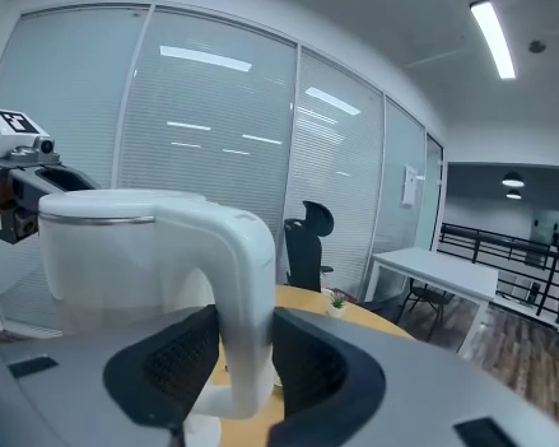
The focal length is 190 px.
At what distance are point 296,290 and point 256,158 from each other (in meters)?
0.82

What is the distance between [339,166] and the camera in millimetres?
1536

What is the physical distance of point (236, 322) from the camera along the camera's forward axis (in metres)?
0.10

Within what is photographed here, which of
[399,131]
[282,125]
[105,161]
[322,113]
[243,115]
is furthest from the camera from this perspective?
[399,131]

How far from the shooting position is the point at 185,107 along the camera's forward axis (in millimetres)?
908

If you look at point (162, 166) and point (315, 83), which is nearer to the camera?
point (162, 166)

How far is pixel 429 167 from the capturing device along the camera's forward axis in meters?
2.48

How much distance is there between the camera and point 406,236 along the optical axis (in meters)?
2.34

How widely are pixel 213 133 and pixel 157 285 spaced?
3.714 feet

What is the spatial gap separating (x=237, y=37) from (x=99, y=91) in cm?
94.7

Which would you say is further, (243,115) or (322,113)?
(322,113)

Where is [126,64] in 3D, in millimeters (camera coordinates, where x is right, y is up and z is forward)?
(-842, 907, 673)

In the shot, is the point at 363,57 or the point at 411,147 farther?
the point at 411,147

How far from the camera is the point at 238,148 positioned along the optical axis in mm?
1113

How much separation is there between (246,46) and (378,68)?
1573 millimetres

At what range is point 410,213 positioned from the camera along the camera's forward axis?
2.30 m

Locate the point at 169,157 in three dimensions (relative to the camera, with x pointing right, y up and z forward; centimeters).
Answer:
(-60.7, 36.9, 92.7)

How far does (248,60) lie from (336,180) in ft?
3.65

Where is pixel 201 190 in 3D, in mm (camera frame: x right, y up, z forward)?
(-453, 193, 1053)

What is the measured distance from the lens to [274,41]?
3.519 ft

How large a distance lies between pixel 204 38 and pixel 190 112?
1.778ft

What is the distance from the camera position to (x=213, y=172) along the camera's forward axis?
1.07 metres

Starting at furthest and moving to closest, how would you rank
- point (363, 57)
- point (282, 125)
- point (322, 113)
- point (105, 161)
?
point (363, 57), point (322, 113), point (282, 125), point (105, 161)
